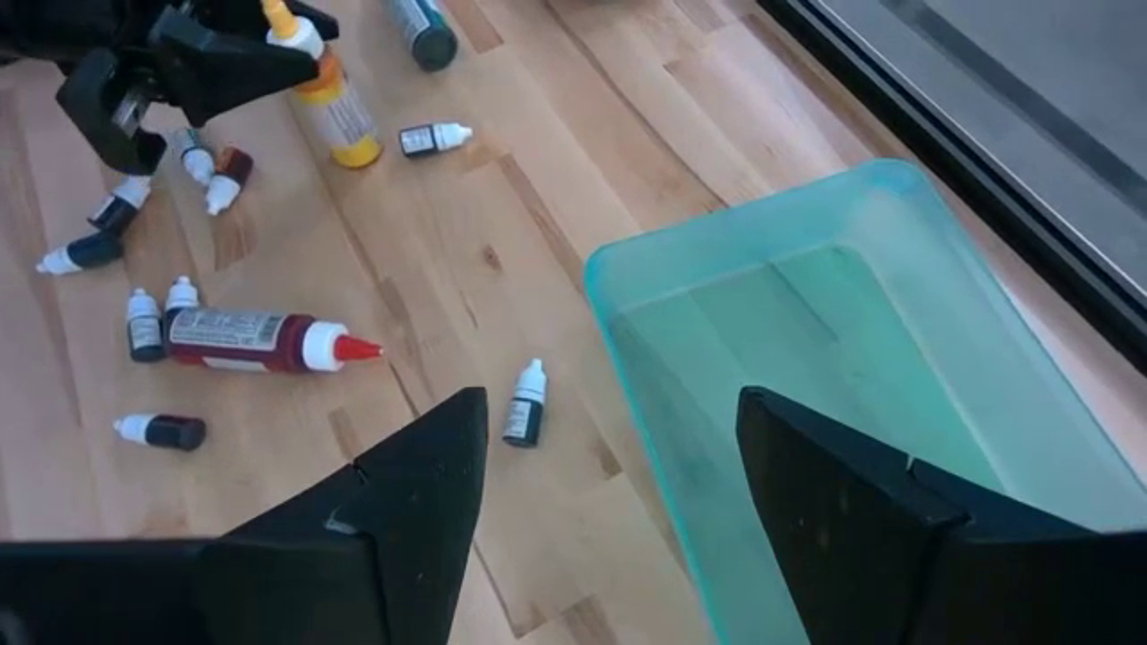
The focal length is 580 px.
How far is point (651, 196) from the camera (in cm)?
38.5
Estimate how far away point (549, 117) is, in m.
0.42
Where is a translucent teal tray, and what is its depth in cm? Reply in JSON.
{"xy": [818, 294], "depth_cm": 35.0}
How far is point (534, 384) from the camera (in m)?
0.32
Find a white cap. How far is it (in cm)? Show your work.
Position in the image: (325, 332)
Endpoints: (320, 369), (328, 321)
Span in pixels = sqrt((328 - 320)^2 + (369 - 321)^2) = 49 px
True span ≈ 2.7 cm
Distance from the camera = focal length * true span / span in pixels = 580 * 2.7 / 49 = 32.0 cm
